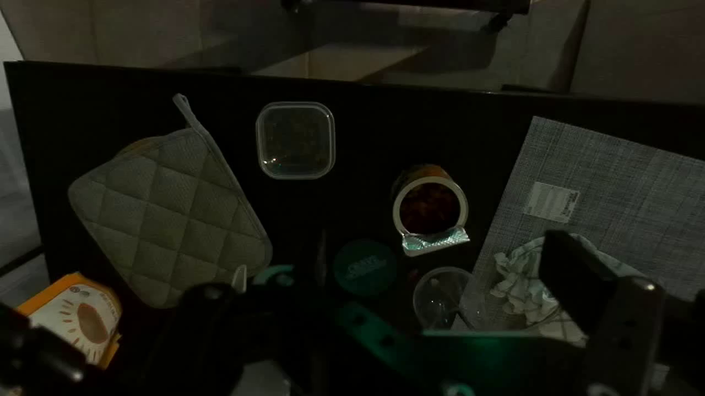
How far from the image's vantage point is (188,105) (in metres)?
0.48

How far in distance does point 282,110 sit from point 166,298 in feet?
1.05

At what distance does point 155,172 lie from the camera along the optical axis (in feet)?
1.65

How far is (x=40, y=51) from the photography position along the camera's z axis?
4.181 feet

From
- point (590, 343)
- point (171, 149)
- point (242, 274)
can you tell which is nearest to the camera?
point (590, 343)

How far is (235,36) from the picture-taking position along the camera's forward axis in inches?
48.77

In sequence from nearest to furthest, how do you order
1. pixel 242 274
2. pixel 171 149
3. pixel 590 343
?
pixel 590 343
pixel 171 149
pixel 242 274

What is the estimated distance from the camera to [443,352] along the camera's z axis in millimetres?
82

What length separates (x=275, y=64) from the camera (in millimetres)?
1264

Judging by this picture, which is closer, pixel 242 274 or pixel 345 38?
pixel 242 274

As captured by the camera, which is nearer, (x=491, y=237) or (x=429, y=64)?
(x=491, y=237)

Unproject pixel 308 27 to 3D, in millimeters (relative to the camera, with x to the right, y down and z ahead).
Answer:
(-140, -525, 1227)

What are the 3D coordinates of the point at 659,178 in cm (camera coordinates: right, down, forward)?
(38.3, -2.7, 50.8)

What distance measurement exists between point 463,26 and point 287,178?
0.98 meters

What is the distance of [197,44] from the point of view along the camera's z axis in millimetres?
1250

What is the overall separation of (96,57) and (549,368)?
5.050ft

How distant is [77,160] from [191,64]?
0.86 m

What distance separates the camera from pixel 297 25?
1225mm

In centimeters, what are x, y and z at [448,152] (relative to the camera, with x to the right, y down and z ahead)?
(11.6, -5.9, 50.0)

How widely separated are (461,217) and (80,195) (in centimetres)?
47.8

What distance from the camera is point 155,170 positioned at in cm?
50.2

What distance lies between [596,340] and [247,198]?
1.575ft

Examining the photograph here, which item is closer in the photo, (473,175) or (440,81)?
(473,175)
